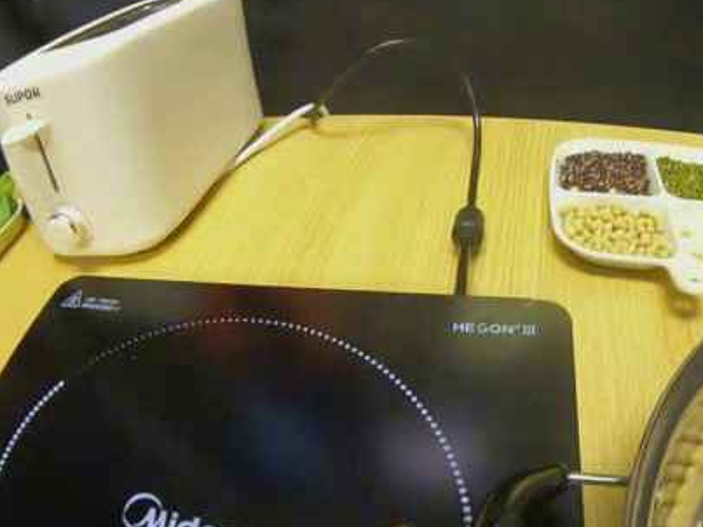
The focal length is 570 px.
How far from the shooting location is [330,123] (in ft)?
1.654

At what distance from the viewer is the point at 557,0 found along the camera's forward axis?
46.2 cm

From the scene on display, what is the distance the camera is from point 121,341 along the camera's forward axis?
0.233 meters

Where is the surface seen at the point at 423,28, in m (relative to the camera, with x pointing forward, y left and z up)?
(0.514, -0.051, 0.264)

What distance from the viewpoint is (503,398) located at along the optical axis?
0.585 feet

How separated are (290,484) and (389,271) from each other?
6.56 inches

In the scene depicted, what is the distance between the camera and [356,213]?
36.5cm

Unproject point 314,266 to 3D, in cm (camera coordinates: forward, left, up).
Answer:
(32.4, 2.2, -0.1)

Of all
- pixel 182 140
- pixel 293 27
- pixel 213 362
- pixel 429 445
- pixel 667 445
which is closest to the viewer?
pixel 667 445

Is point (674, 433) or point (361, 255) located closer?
point (674, 433)

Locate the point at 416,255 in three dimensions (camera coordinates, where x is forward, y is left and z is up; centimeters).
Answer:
(31.7, -3.7, 0.5)

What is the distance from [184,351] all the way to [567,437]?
0.502ft

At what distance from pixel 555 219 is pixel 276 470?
0.717 feet

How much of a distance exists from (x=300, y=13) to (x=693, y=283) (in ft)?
1.579

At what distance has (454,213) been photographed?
34.6 centimetres

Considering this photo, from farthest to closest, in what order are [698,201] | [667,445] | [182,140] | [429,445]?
[182,140]
[698,201]
[429,445]
[667,445]

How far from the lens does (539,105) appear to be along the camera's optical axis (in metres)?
0.535

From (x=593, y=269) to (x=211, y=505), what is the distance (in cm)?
23.0

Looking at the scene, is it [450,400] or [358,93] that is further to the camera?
[358,93]

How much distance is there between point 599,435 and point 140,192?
309mm

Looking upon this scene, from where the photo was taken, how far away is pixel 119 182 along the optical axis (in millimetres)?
333

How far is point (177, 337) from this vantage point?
0.229m
